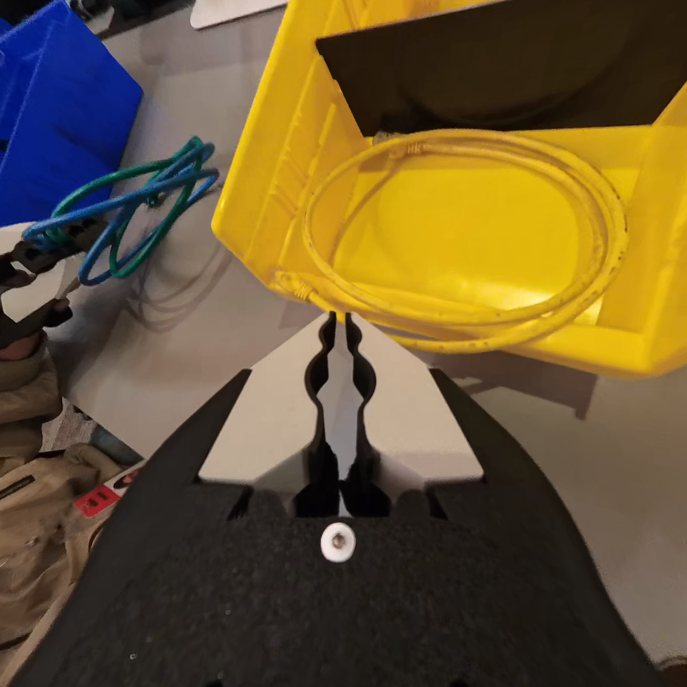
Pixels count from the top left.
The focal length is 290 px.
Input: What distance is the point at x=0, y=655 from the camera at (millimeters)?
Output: about 256mm
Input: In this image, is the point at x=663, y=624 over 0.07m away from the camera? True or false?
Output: true
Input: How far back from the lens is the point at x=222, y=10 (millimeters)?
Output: about 374mm
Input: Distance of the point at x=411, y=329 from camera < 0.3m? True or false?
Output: true
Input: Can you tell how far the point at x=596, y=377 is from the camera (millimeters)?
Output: about 160mm
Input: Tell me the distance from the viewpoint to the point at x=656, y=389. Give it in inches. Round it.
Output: about 6in
